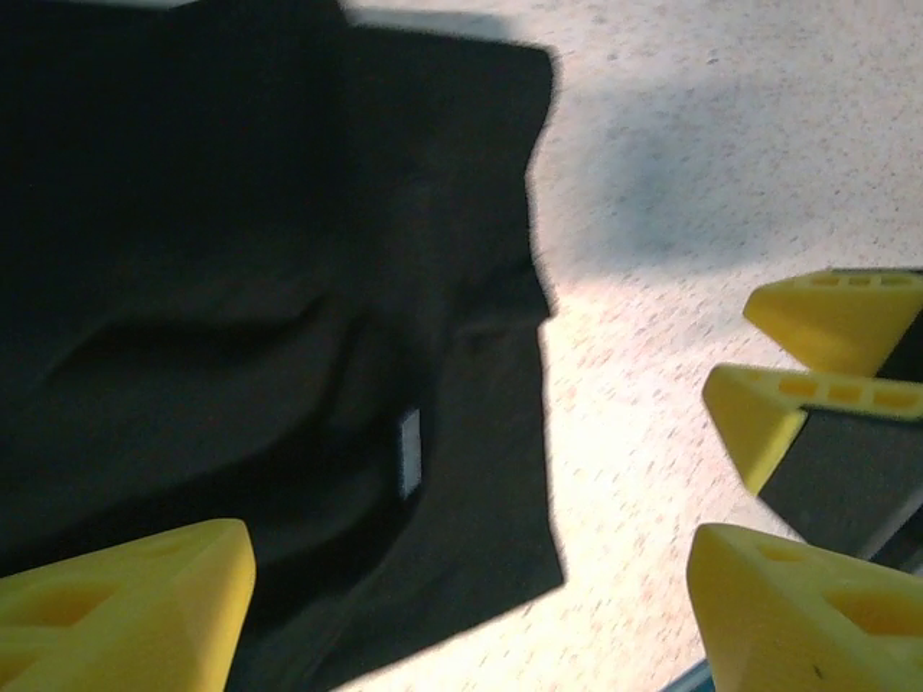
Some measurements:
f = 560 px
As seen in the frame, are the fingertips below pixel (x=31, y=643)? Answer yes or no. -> No.
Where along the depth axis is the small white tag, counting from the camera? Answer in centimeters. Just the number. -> 21.3
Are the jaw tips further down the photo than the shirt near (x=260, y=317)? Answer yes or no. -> Yes.
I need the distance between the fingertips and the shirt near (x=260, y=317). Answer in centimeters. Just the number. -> 11.8
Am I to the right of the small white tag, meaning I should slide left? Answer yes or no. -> Yes.
